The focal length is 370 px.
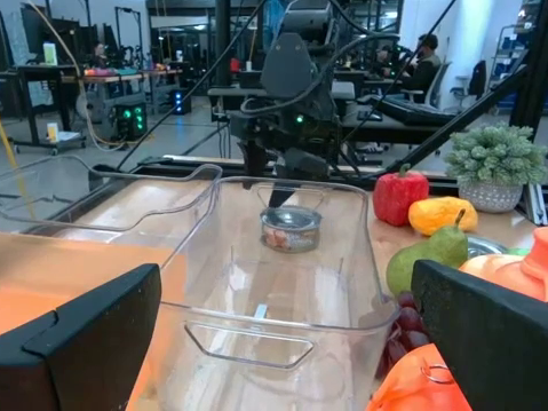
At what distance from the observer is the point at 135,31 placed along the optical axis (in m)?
4.105

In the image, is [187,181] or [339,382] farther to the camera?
[187,181]

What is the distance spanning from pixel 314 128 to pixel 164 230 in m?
0.257

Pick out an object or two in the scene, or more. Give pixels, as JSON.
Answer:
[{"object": "can", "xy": [291, 228]}]

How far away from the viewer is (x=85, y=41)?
12.142 ft

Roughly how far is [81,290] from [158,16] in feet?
14.954

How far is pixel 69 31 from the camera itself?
11.598 ft

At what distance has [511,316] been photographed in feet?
0.240

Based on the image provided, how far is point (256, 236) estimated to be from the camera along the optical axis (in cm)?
49.6

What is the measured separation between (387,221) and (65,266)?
435 millimetres

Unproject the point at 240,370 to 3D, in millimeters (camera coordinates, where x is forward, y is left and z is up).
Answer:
(295, 27, -133)

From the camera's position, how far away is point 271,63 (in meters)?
0.440

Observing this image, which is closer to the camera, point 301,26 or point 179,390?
point 179,390

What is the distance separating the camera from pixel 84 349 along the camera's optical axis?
66 mm

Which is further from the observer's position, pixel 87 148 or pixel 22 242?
pixel 87 148

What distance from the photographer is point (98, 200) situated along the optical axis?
633 mm

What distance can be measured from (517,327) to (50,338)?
0.278 ft

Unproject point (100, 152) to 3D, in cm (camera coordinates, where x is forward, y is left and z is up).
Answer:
(378.5, 183.0, 55.3)
